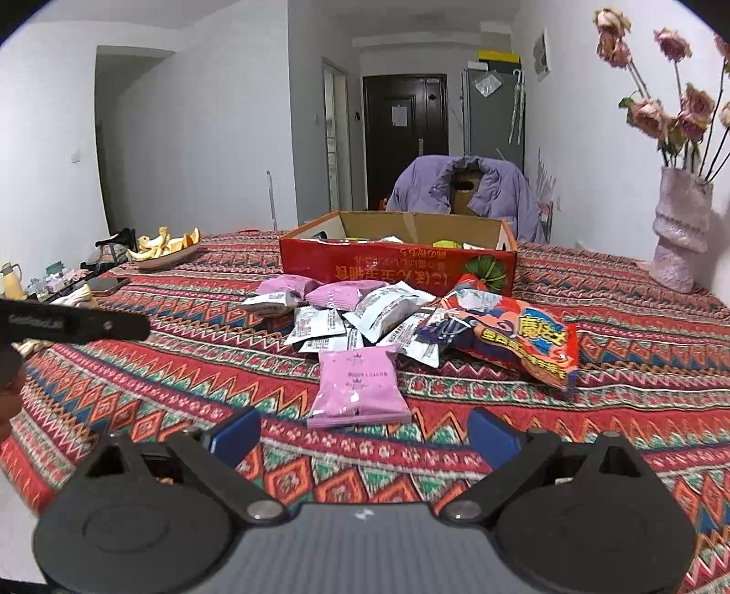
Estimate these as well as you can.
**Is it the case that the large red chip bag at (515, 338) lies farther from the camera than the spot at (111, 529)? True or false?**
True

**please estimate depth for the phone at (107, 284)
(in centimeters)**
About 55 centimeters

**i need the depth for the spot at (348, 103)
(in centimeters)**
About 368 centimeters

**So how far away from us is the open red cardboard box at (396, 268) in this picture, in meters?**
About 0.43 meters

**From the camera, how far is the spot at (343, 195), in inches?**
About 161 inches

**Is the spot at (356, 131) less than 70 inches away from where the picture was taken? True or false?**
False

